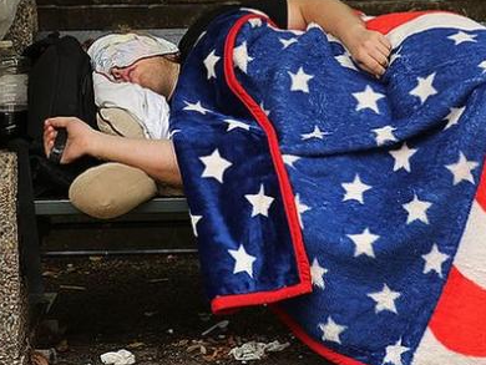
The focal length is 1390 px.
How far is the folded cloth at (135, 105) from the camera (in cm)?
436.7
